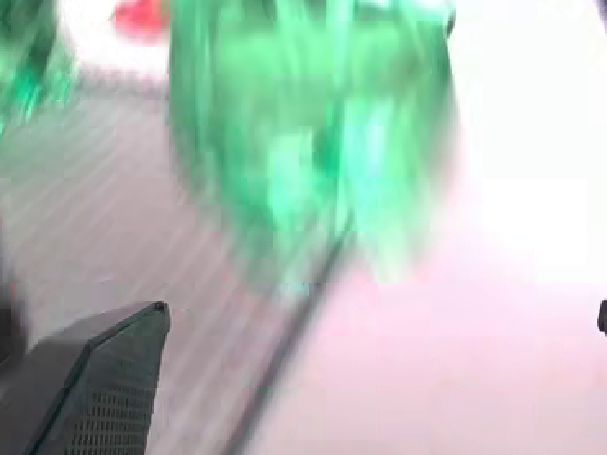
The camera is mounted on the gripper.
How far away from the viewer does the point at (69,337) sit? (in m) It's about 0.082 m away.
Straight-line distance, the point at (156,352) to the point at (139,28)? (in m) Around 0.404 m.
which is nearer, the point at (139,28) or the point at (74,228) The point at (74,228) is closer to the camera.
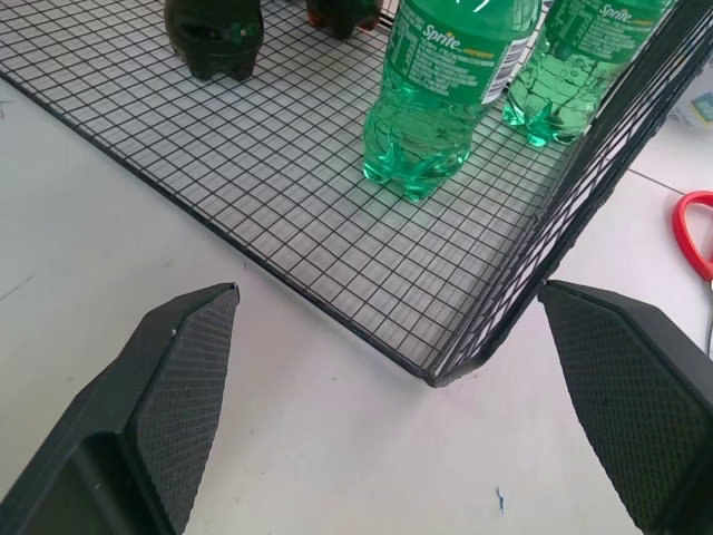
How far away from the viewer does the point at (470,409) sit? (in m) It's about 0.198 m away.
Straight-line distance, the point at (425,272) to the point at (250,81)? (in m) Around 0.184 m.
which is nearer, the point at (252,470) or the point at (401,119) The point at (252,470) is closer to the camera.
